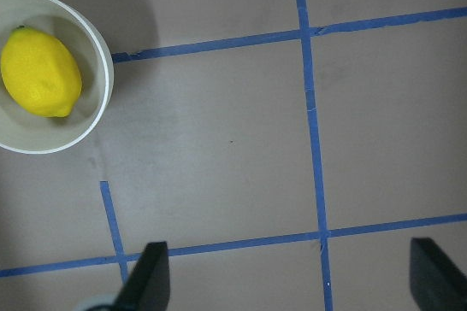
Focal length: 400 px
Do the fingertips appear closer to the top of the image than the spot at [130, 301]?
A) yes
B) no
A
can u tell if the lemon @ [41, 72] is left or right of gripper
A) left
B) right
A
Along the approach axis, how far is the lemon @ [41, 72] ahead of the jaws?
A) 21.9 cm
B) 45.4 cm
A
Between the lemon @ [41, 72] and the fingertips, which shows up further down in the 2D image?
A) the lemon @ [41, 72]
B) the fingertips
B
